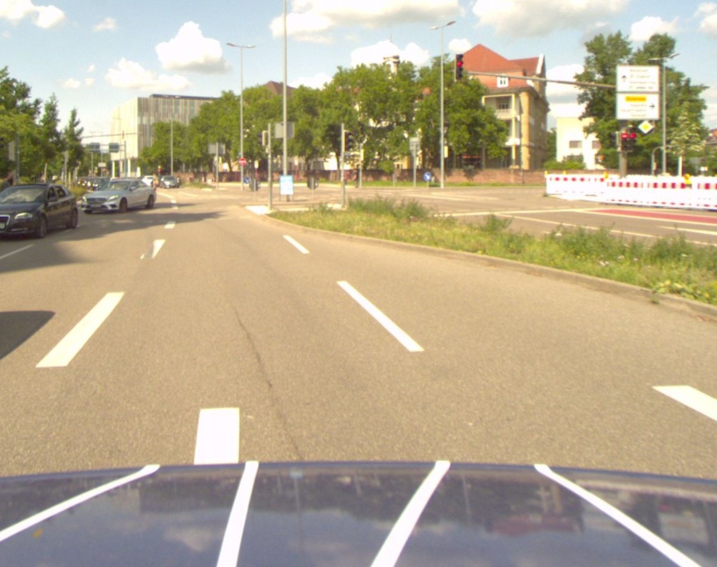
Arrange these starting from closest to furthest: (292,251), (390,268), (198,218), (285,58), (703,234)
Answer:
1. (390,268)
2. (292,251)
3. (703,234)
4. (198,218)
5. (285,58)

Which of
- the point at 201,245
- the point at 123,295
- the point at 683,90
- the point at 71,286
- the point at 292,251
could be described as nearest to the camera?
the point at 123,295

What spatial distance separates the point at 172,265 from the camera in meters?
10.2

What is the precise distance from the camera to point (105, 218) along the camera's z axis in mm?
20463

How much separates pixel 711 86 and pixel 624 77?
6795 centimetres

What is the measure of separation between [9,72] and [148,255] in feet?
208

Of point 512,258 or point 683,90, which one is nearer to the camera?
point 512,258

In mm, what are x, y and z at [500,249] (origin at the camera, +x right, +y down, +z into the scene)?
(2316, -646, 10360)

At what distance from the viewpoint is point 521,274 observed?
28.9ft

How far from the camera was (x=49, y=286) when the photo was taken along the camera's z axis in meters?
8.20

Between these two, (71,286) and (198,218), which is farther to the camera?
(198,218)

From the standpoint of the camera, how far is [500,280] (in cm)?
878

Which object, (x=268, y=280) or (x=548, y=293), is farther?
(x=268, y=280)

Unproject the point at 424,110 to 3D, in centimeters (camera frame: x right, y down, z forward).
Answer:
(882, -2404, 7856)

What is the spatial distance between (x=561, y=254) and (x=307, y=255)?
4.45 meters

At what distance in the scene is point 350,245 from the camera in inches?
494

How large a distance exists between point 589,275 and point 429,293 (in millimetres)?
2189

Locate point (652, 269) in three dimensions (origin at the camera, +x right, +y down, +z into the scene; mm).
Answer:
(3887, -270, 8710)

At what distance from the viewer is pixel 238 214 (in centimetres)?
2161

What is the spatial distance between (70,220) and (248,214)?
7.57 metres

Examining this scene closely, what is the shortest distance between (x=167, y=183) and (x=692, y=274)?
58.3 metres

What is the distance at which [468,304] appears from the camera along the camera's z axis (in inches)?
288

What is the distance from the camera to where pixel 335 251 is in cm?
1172
